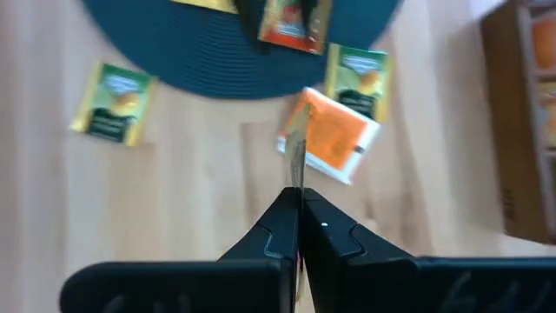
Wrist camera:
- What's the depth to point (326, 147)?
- 28.4 centimetres
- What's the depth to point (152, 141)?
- 28.7 centimetres
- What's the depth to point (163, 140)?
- 28.8 centimetres
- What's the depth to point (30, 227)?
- 27.4 centimetres
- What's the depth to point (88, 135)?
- 28.4 centimetres
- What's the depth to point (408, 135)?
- 30.1 centimetres
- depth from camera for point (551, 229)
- 25.1 centimetres
